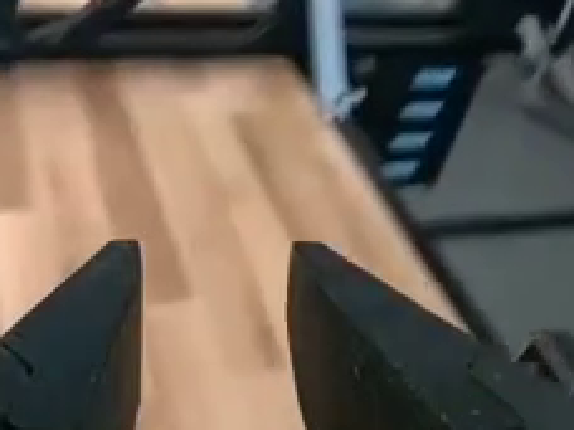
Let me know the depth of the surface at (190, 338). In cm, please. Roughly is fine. 54 cm
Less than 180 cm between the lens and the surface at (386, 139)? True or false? true
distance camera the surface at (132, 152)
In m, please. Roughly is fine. 0.68 m
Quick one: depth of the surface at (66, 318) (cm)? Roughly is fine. 8 cm
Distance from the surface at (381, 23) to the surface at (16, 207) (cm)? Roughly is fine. 49 cm
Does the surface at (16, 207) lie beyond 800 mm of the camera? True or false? false
